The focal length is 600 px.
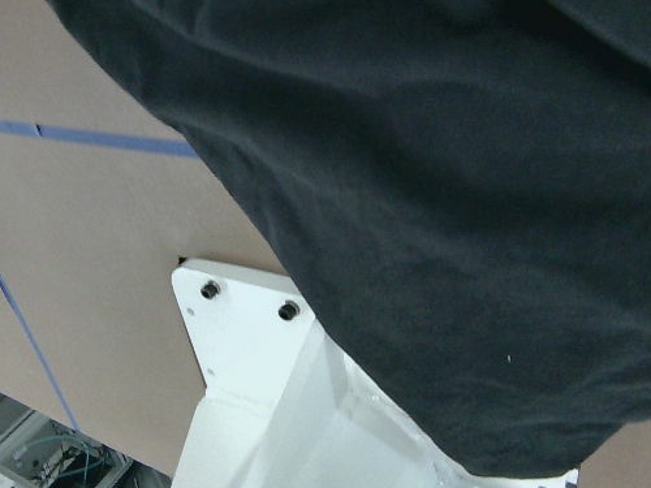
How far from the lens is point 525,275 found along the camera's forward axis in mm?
257

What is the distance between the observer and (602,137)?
23.4 cm

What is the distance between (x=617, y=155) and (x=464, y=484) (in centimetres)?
22.5

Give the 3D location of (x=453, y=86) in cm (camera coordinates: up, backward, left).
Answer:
(6.4, -24.9, -5.2)

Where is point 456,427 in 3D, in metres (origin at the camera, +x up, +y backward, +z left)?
(-0.096, -0.321, -0.068)

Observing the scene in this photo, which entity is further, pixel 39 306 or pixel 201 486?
pixel 39 306

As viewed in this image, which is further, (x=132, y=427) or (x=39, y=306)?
(x=132, y=427)

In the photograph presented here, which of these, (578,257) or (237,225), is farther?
(237,225)

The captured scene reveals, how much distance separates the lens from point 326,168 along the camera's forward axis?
285mm

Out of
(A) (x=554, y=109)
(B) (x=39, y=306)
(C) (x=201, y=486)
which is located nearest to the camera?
(A) (x=554, y=109)

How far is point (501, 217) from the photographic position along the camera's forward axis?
0.839 feet

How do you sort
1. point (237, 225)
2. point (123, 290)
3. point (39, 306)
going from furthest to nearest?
point (39, 306) → point (123, 290) → point (237, 225)

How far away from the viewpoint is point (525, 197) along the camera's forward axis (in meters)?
0.252

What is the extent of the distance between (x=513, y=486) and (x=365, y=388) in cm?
10.0

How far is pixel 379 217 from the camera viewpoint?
0.928 ft

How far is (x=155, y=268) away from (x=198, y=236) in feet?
0.214

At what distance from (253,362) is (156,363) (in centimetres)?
13.6

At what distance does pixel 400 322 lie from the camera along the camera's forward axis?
0.998 feet

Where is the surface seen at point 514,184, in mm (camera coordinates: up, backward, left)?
(25, -254, -78)

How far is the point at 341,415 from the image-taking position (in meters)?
0.365

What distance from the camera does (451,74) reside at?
24.6 centimetres

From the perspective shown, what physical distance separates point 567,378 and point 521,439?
5.2 centimetres

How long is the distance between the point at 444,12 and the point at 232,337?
26.0cm
